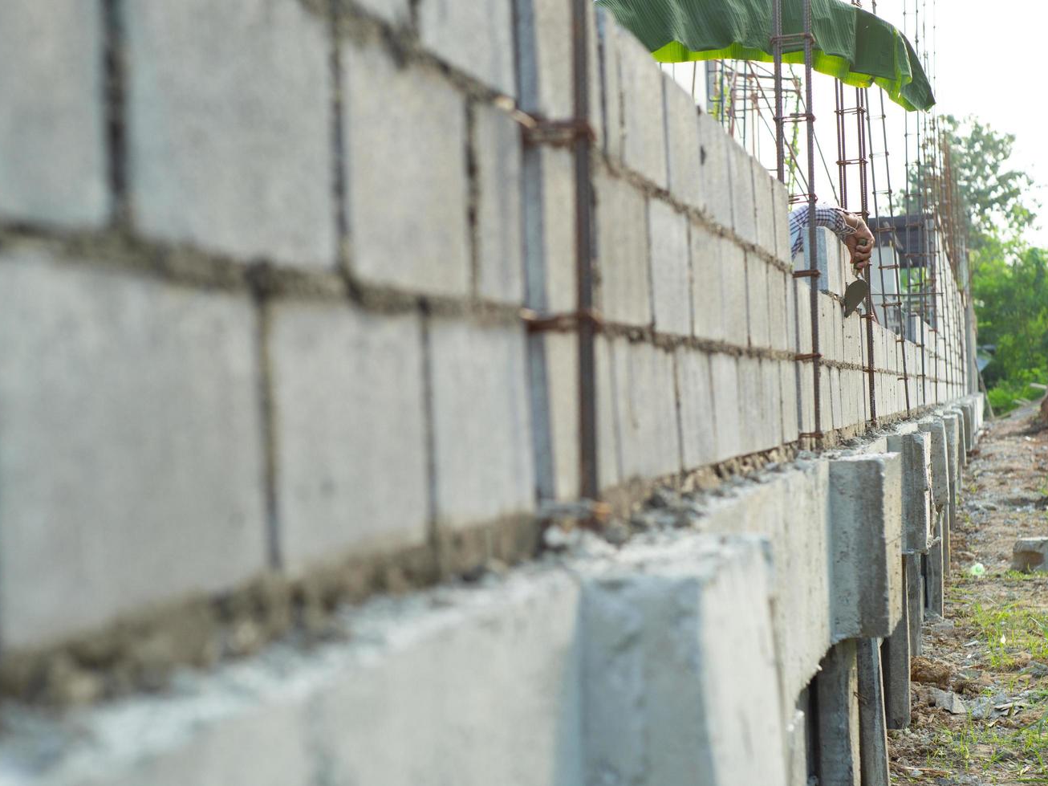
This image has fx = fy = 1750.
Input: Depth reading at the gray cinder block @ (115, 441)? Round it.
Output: Maybe 0.97 m.
